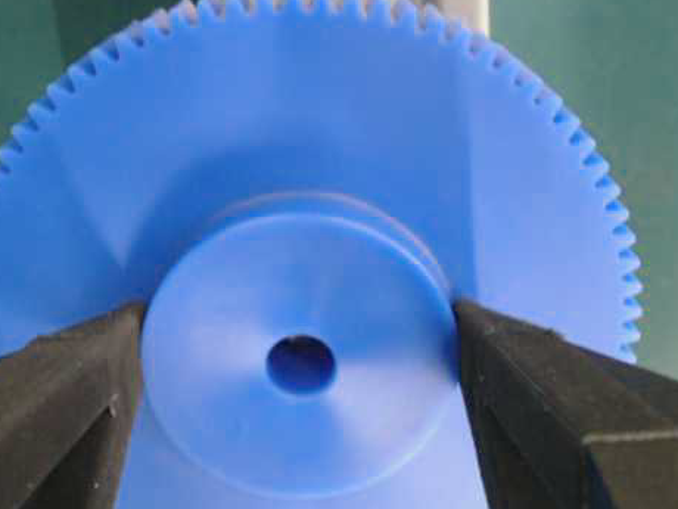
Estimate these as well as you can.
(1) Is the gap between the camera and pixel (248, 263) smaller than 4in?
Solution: No
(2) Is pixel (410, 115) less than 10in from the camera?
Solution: Yes
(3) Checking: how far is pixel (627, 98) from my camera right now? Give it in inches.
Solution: 9.3in
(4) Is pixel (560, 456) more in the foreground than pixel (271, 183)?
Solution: Yes
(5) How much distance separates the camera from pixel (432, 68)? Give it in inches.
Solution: 6.2in
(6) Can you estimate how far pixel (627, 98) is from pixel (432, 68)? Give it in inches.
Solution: 3.8in
